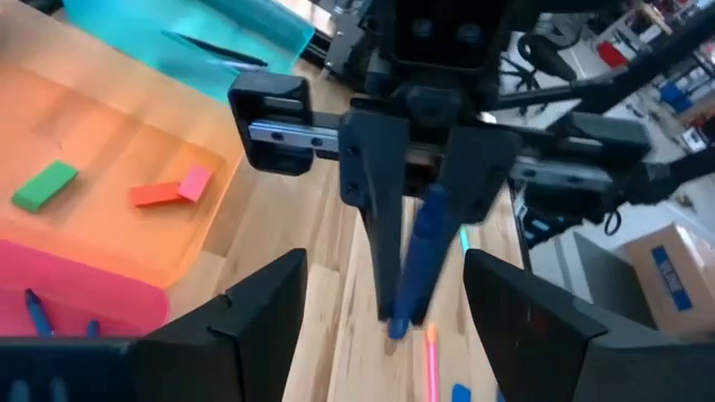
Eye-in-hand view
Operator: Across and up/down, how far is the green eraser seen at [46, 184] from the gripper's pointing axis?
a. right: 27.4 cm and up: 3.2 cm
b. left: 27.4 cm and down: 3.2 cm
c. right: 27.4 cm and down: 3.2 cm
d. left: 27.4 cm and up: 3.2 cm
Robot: b. left: 27.4 cm and down: 3.2 cm
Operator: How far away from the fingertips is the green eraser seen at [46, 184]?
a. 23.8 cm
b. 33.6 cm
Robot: b. 33.6 cm
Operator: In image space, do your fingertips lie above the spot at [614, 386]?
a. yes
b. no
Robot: a. yes
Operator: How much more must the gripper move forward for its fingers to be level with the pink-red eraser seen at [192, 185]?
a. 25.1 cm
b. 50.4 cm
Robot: a. 25.1 cm
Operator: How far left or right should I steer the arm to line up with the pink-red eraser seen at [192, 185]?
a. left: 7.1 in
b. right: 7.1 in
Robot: a. left: 7.1 in
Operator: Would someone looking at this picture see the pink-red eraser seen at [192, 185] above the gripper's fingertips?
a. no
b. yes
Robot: b. yes
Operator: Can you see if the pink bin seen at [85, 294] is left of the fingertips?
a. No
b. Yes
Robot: b. Yes
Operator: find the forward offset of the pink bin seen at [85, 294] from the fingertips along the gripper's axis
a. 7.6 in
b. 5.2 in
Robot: b. 5.2 in
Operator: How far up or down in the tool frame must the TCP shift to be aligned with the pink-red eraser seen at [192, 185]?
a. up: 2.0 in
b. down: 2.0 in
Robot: b. down: 2.0 in
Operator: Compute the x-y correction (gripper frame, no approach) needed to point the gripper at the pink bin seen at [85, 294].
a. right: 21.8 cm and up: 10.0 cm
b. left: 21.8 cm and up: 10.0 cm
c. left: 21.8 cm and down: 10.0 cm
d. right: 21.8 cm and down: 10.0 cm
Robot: c. left: 21.8 cm and down: 10.0 cm
